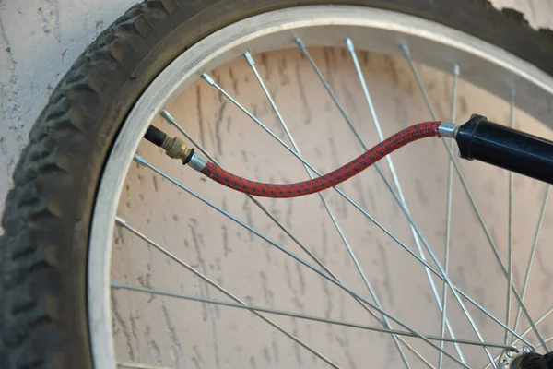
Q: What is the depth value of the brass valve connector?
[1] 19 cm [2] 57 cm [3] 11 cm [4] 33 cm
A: [2]
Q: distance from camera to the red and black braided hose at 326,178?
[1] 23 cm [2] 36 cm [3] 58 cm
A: [3]
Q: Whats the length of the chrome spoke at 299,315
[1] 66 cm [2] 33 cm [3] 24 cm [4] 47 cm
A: [3]
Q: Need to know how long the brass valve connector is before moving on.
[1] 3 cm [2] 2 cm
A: [2]
